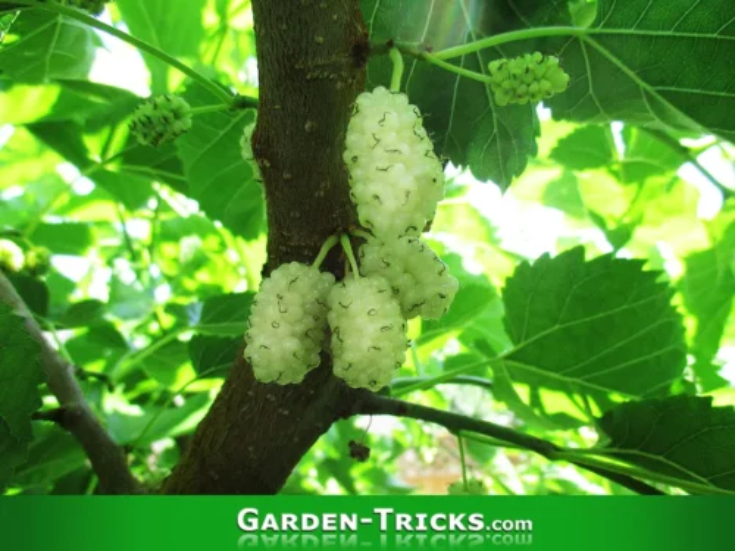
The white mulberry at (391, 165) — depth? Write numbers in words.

one hundred ninety-seven millimetres

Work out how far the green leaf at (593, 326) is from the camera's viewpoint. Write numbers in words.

three hundred sixteen millimetres

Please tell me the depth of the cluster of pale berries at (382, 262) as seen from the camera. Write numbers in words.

two hundred eighteen millimetres

